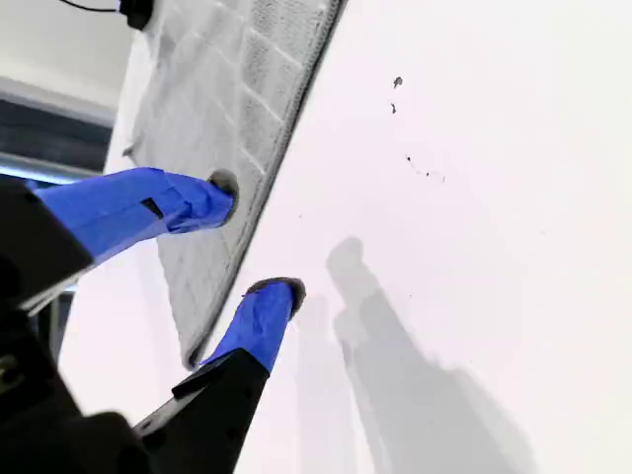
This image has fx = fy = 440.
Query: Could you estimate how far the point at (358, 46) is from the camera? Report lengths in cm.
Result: 16.8 centimeters.
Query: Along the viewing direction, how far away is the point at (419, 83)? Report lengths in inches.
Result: 5.5 inches.
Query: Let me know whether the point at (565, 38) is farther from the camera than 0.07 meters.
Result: Yes.
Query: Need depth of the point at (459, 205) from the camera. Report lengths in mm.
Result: 119 millimeters.
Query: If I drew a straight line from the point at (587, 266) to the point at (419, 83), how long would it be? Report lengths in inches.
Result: 3.0 inches.
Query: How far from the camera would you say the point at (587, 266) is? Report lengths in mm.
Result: 92 millimeters.
